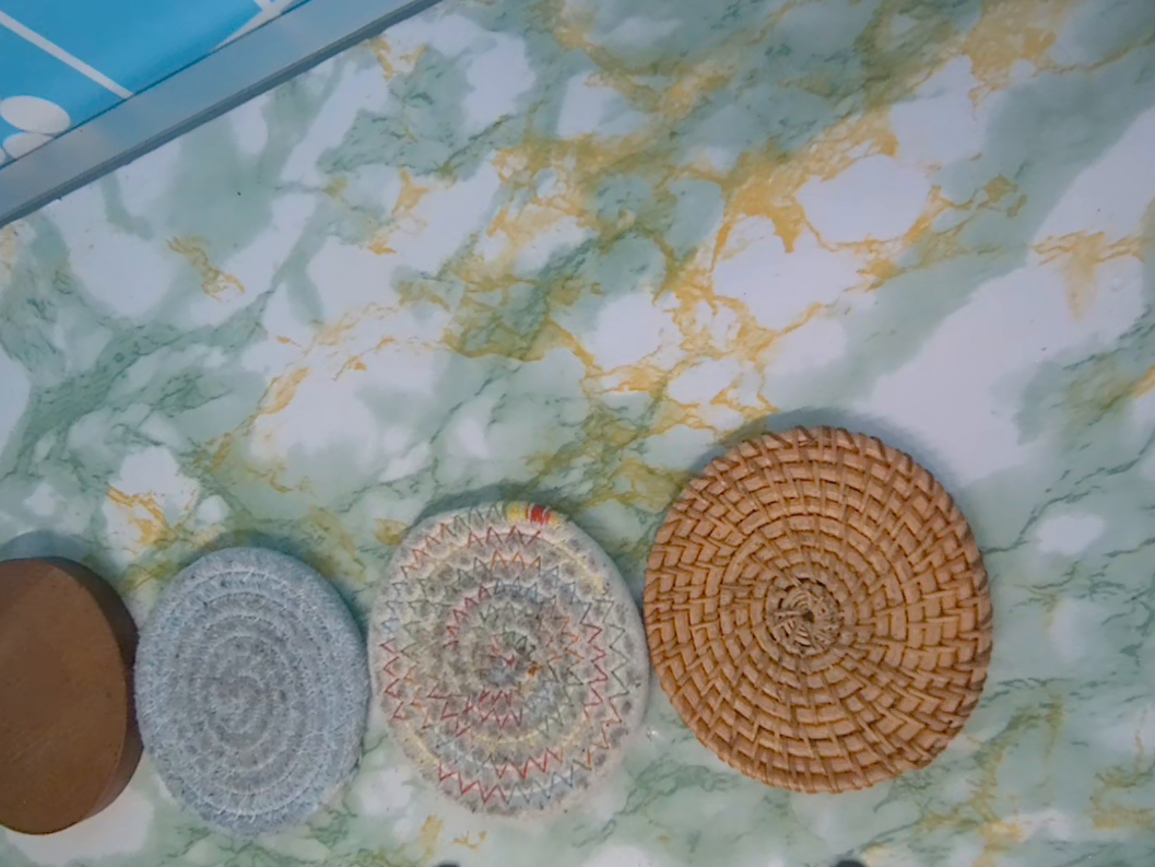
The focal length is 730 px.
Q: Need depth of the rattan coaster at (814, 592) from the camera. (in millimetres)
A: 227 mm
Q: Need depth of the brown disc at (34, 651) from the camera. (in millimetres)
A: 298 mm
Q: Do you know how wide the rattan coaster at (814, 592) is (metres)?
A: 0.102 m
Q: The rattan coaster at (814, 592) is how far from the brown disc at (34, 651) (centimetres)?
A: 31.0 cm
